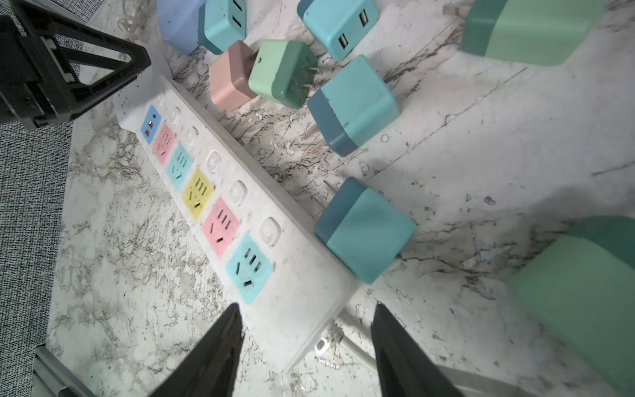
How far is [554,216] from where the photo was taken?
104 mm

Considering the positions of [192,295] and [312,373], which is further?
[192,295]

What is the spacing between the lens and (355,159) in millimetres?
157

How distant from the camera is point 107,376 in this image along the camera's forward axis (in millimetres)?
311

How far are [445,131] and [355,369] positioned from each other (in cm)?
14.9

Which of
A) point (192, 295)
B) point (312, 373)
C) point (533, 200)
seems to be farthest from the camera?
point (192, 295)

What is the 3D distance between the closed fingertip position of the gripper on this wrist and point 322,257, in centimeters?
3.7

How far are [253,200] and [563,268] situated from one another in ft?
0.516

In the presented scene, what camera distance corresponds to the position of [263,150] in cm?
20.4

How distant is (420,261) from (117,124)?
0.496m

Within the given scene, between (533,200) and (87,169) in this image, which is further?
(87,169)

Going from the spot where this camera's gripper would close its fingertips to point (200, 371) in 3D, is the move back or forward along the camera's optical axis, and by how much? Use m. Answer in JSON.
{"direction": "back", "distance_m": 0.034}

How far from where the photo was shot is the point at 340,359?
147mm

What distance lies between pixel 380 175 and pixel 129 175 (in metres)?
0.375

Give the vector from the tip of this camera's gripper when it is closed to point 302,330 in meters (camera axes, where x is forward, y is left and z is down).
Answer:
(0.034, 0.002, 0.025)

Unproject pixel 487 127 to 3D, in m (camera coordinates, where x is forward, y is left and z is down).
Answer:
(0.120, -0.098, -0.032)

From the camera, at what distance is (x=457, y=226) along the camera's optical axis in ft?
0.402

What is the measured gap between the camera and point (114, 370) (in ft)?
0.988

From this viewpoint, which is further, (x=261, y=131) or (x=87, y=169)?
(x=87, y=169)

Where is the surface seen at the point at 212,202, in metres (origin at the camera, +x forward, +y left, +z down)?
(0.183, 0.078, 0.010)

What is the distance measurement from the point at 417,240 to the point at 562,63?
0.106 meters

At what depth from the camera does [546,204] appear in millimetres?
106

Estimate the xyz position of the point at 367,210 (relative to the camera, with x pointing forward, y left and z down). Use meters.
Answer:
(0.122, -0.033, 0.010)

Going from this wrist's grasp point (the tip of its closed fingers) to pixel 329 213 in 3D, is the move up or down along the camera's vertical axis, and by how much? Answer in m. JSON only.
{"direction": "up", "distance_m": 0.037}

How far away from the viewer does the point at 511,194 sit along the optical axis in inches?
4.43

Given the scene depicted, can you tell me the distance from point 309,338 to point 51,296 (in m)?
0.677

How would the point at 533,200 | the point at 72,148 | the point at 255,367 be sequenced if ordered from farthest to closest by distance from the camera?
the point at 72,148 > the point at 255,367 > the point at 533,200
